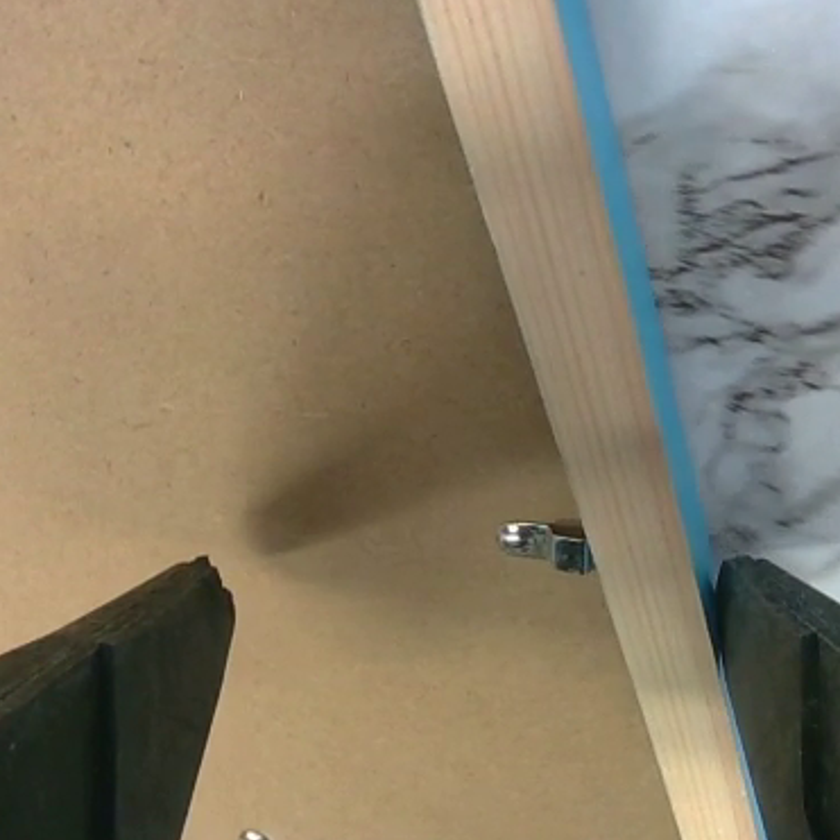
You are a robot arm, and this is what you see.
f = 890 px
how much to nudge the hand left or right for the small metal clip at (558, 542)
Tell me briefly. 15 millimetres right.
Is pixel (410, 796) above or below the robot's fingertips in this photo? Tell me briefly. Pixel (410, 796) appears below the robot's fingertips in the photo.
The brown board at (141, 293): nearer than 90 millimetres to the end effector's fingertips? yes
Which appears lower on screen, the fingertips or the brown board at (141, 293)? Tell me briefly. In the photo, the fingertips appear lower than the brown board at (141, 293).
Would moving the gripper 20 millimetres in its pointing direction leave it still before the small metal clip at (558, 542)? no
